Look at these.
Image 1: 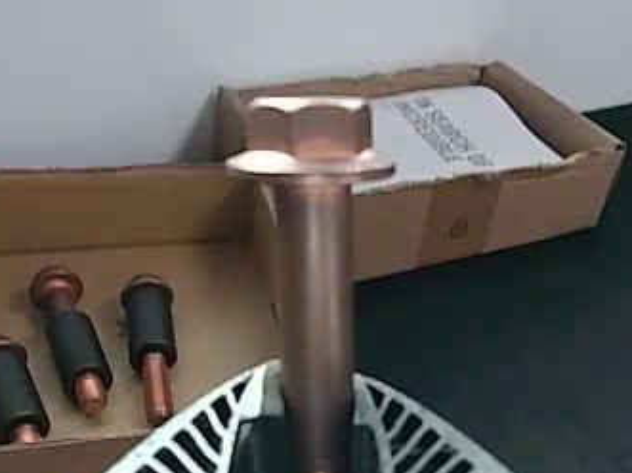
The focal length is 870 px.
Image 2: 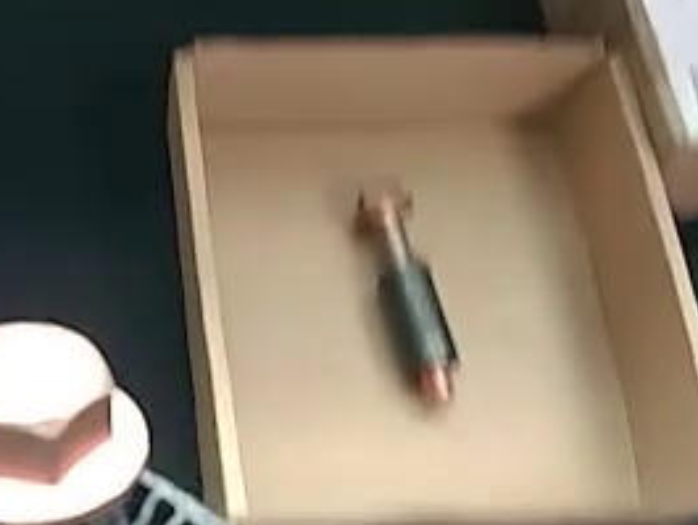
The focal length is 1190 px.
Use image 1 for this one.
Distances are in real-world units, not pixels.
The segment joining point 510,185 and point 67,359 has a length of 23.4 cm.
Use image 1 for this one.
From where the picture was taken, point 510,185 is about 44.4 cm away.
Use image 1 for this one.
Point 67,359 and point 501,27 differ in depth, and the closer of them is point 67,359.
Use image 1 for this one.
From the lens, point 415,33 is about 51.5 cm away.
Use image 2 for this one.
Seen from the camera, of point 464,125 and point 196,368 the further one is point 464,125.
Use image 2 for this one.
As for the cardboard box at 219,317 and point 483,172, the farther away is point 483,172.
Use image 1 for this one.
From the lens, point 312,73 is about 49.1 cm away.
